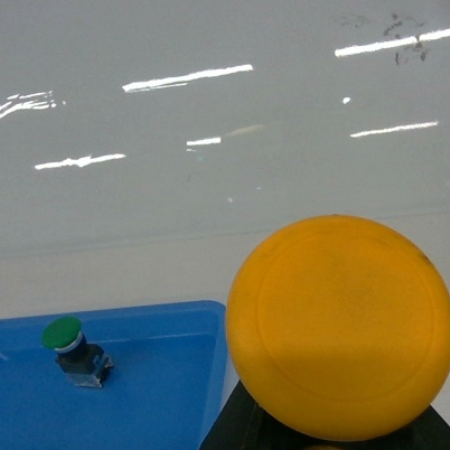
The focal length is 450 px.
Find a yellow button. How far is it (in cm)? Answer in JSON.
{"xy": [343, 328], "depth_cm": 6.9}
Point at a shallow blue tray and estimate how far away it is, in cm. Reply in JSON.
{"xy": [19, 448], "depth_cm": 41.9}
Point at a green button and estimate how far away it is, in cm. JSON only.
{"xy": [62, 333], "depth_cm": 41.8}
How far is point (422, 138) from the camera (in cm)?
57.6
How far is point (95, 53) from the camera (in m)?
0.58
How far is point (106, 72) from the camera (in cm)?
58.6
